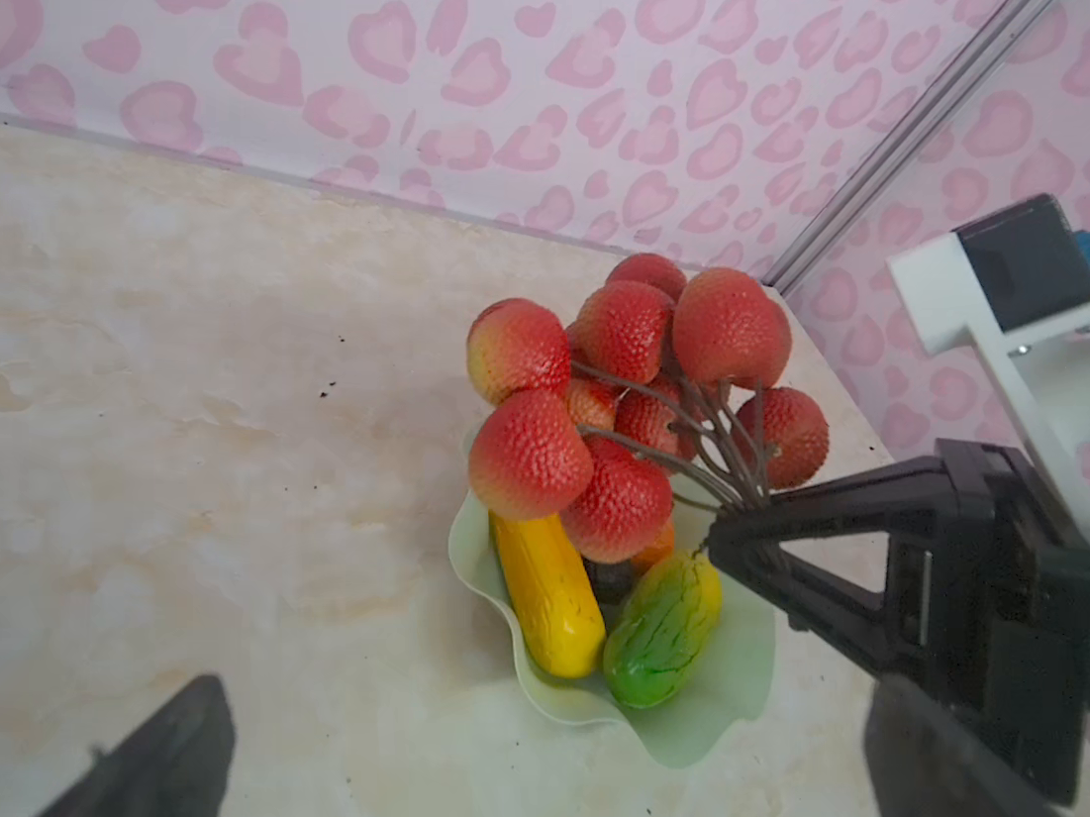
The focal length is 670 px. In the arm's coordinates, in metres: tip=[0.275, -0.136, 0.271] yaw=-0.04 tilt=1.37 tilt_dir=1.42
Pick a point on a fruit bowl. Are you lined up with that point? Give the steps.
Fruit bowl: pixel (688, 728)
Spot straight below the gripper: below the image
Gap right in the image ≈ 0.203 m
Gap up in the image ≈ 0.107 m
Image right, in the arm's axes = (cos(yaw), sin(yaw)) = (cos(-0.04), sin(-0.04)) = (0.999, -0.040)
Image up, in the arm's axes = (-sin(yaw), cos(yaw)) = (0.040, 0.999)
Move = gap right × image right + gap up × image up = 0.203 × (0.999, -0.040) + 0.107 × (0.040, 0.999) = (0.207, 0.099) m
Goal = tip + move = (0.275, -0.136) + (0.207, 0.099) = (0.482, -0.037) m
Distance to move = √(0.207² + 0.099²) = 0.229 m
Lined up (within 0.02 m)? 0.229 ≥ 0.02, so no
